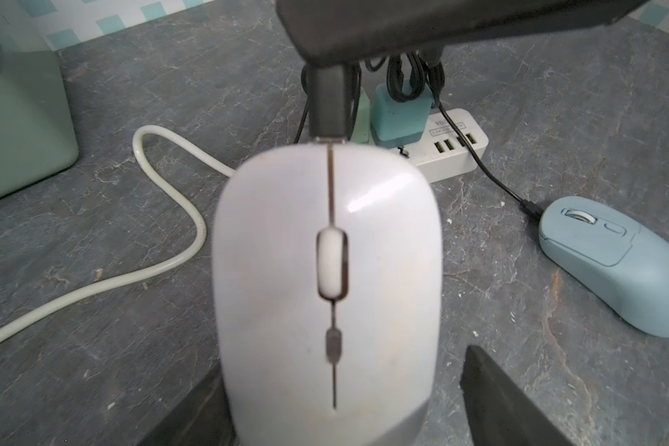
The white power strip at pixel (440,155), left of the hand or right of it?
right
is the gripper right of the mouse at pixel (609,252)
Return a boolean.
false
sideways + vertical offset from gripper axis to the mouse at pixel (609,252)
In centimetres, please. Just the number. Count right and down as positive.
17.6, 2.7
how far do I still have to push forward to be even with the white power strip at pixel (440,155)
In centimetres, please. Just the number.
17.0
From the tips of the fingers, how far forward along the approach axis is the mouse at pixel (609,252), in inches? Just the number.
3.9
